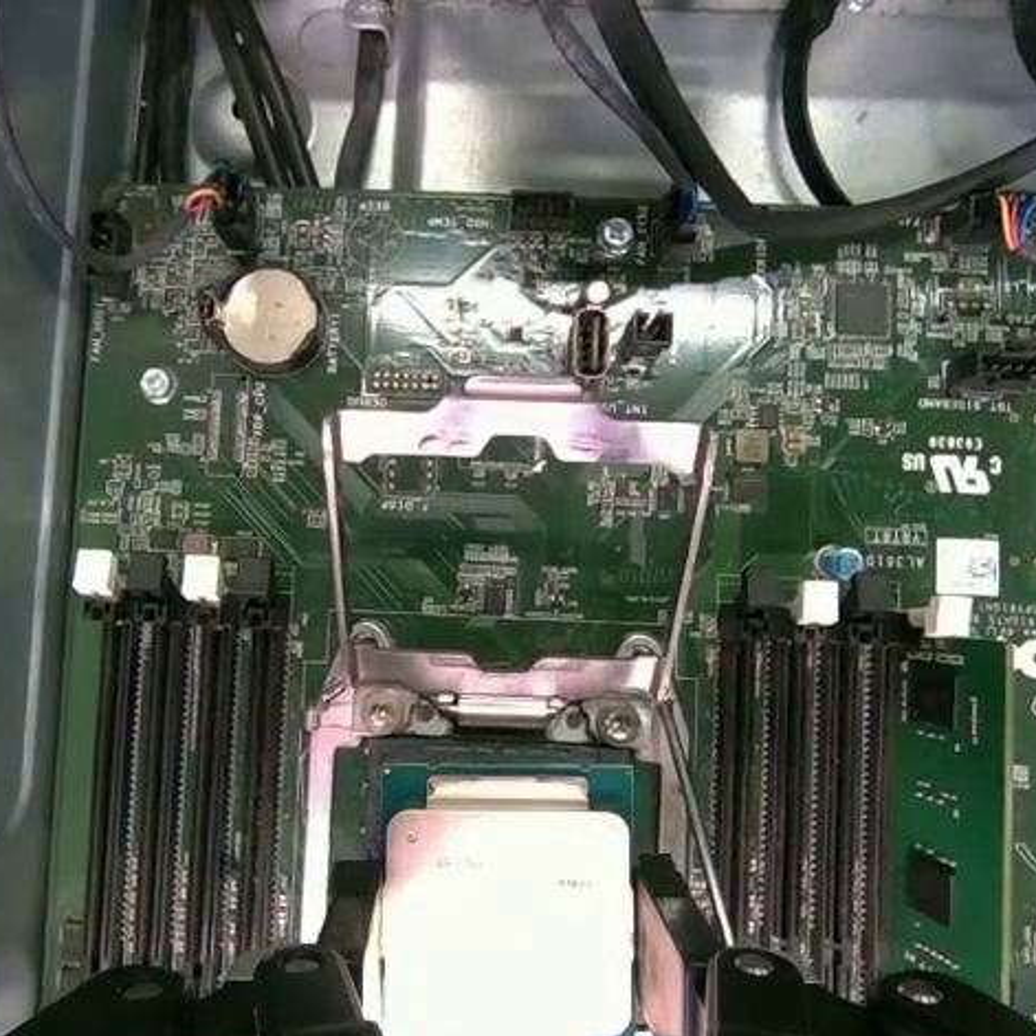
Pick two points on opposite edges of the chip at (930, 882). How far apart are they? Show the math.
Real span ≈ 1.1 cm
Opposite edges: (930, 854), (930, 918)
Span in the image = 918 - 854 = 64 px
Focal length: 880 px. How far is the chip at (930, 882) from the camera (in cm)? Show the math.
Distance = focal length * real span / span in the image = 880 * 1.1 / 64 = 15.1 cm
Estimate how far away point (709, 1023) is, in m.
0.097
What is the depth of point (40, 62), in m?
0.165
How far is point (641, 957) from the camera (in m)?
0.143
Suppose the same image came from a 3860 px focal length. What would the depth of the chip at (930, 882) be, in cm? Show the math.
Distance = focal length * real span / span in the image = 3860 * 1.1 / 64 = 66.3 cm
